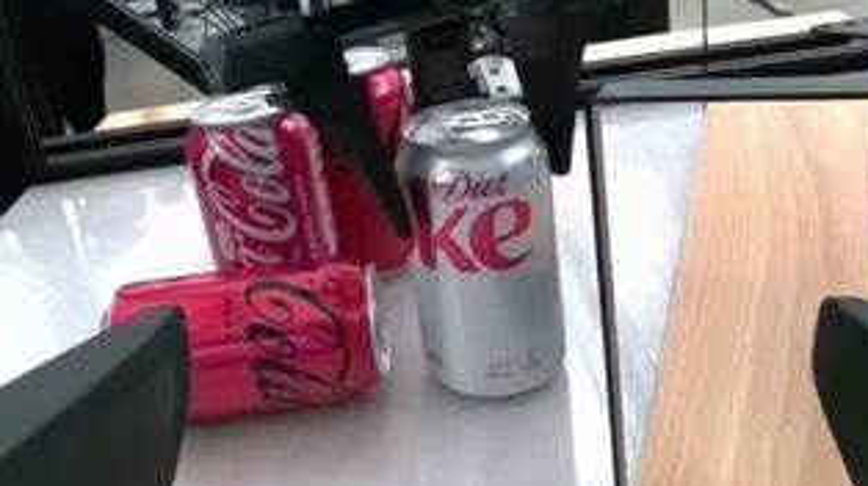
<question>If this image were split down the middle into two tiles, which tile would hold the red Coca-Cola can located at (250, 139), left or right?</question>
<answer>Left</answer>
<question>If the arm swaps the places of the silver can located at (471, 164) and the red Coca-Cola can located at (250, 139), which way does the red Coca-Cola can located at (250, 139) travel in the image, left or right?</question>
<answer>Right</answer>
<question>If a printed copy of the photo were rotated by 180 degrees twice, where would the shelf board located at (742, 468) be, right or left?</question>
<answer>Right</answer>
